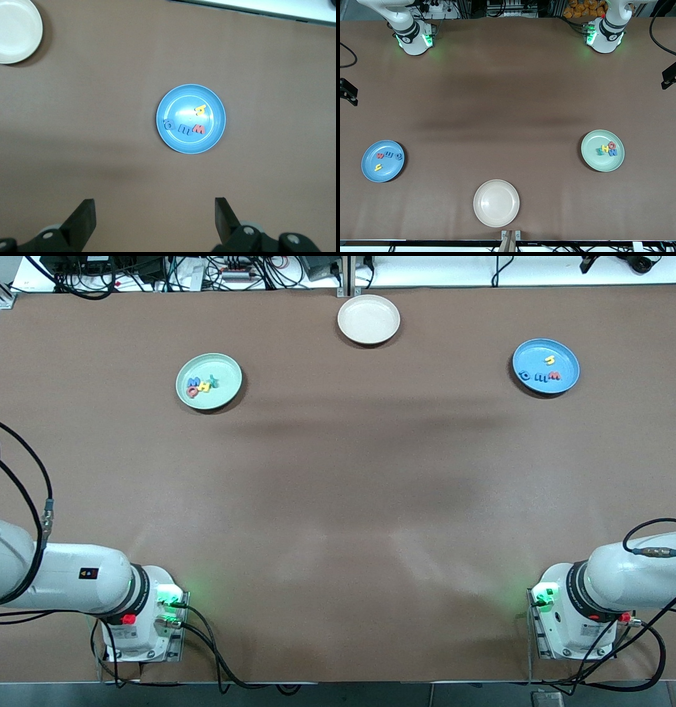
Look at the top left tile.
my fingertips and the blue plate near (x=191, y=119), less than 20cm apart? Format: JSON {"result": false}
